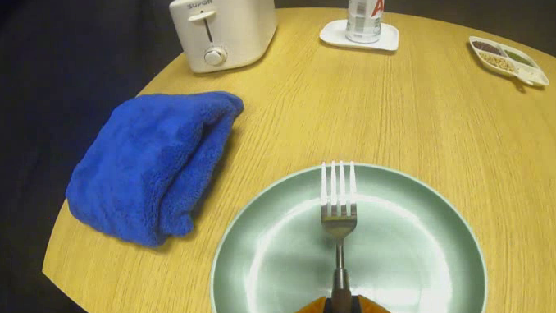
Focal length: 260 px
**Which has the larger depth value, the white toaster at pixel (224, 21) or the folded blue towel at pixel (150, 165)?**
the white toaster

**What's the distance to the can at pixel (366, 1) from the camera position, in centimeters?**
32.7 cm

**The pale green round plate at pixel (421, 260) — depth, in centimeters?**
16.4 cm

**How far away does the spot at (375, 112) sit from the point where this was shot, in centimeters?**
28.7 cm

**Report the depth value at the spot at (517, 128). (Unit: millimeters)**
240 mm

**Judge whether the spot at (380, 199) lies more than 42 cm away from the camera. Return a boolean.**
false

